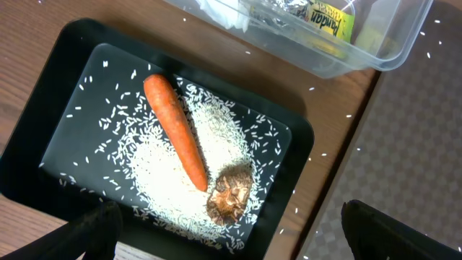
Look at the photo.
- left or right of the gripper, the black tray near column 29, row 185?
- Left!
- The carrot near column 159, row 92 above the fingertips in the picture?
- Yes.
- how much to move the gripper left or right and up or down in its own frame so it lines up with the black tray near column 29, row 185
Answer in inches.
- Move 8.3 in left and 3.4 in down.
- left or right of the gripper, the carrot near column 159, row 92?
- Left!
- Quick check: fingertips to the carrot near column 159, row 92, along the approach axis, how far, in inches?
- The carrot near column 159, row 92: 6.3 in.
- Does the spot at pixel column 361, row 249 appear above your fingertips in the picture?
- No.
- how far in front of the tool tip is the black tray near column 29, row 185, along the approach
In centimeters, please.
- 12.1 cm.
